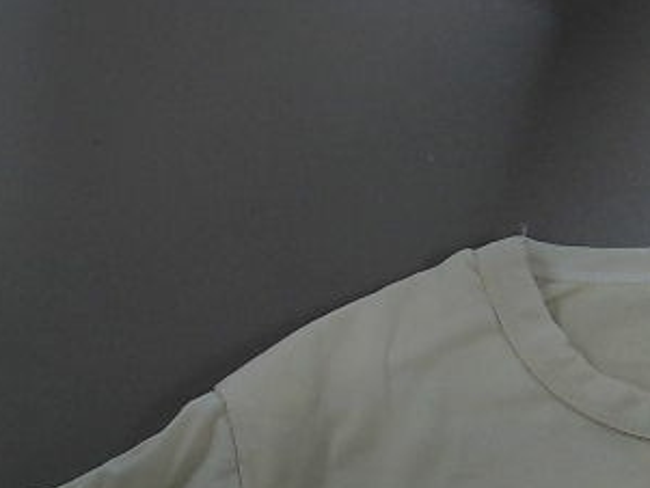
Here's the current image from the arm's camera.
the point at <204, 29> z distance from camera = 18.4 inches.
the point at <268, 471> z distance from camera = 13.7 inches.
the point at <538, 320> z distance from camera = 14.9 inches.
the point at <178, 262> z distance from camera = 15.7 inches.
